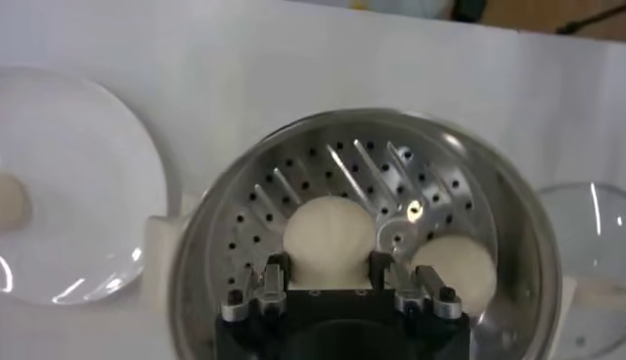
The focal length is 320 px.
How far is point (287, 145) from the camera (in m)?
0.285
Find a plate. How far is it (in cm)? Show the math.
Pixel: (79, 153)
Edges: (83, 80), (83, 302)
Apparent size = 302 - 80 = 222 px
Real size ≈ 29.6 cm
Distance = focal length × real size / apparent size = 320 × 29.6 / 222 = 42.7 cm
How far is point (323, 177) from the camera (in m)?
0.293
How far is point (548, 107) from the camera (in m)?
0.443
